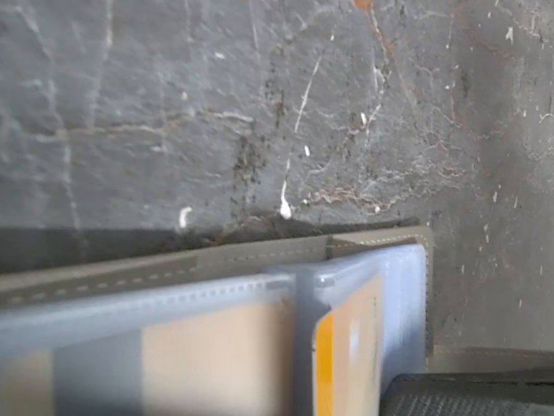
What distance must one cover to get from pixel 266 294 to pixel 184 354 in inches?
0.88

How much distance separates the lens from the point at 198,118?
0.312 feet

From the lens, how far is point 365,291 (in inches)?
5.01

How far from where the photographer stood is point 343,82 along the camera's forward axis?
0.427 ft

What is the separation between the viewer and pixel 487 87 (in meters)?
0.21

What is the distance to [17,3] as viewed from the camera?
73 millimetres

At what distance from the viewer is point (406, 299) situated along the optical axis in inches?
5.75

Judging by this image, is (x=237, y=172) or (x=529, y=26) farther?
(x=529, y=26)

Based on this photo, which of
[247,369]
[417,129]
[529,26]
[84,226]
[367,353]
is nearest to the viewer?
[84,226]

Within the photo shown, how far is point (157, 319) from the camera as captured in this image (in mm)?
84

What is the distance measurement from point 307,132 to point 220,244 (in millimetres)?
36

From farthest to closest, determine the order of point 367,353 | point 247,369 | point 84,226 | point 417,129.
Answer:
1. point 417,129
2. point 367,353
3. point 247,369
4. point 84,226

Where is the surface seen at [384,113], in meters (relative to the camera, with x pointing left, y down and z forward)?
(-0.033, -0.026, 0.147)

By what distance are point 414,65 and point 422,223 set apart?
5.0 cm

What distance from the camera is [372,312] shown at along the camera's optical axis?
0.13 metres

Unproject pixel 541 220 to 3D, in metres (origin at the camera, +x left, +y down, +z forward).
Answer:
(-0.174, 0.008, 0.303)

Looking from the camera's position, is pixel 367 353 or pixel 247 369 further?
pixel 367 353

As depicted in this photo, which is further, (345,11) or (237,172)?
(345,11)

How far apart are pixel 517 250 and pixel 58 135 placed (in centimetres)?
25.4

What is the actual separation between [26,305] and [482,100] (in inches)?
7.62

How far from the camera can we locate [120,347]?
0.08 metres

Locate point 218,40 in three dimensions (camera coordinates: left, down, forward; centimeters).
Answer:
(1.1, -2.9, 9.9)

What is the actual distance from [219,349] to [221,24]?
0.06 meters
